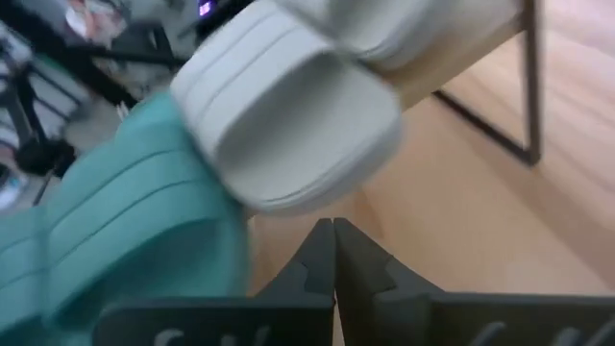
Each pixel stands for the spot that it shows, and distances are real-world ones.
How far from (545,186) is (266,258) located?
27.6 cm

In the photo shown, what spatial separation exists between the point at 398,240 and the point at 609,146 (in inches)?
7.10

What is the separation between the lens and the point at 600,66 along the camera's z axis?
0.923 ft

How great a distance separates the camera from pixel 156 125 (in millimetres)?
184

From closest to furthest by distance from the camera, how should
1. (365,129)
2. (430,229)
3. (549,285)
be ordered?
(365,129)
(549,285)
(430,229)

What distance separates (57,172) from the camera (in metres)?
0.70

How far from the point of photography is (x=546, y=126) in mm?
277

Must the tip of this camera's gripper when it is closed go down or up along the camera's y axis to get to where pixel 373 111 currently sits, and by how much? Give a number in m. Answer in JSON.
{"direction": "up", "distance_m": 0.048}

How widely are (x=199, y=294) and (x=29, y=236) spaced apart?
120mm

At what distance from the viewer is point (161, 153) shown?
0.17 m

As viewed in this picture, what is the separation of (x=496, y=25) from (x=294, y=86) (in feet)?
0.40

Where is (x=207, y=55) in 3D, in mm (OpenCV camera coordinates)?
(-62, -76, 197)

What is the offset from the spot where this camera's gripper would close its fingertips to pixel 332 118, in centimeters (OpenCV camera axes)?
(0.3, -4.7, 4.8)

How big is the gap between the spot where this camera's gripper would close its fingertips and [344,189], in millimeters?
37

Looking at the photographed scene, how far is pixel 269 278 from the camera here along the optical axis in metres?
0.34

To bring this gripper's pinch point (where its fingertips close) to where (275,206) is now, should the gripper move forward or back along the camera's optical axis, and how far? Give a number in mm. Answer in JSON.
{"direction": "forward", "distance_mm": 44}

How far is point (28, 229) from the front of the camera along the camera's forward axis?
19.0cm

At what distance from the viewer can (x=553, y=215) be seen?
9.32 inches

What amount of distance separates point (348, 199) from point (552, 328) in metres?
0.31

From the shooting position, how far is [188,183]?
0.515 ft

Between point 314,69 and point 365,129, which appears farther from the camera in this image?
point 314,69

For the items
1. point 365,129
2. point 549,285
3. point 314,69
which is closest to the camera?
point 365,129

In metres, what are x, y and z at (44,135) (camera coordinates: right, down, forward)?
(-0.575, -0.088, 0.682)

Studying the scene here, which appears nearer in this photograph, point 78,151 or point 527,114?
point 527,114

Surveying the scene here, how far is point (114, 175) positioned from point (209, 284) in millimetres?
81

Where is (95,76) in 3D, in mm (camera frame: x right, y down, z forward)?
(-394, -185, 581)

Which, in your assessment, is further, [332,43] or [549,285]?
[549,285]
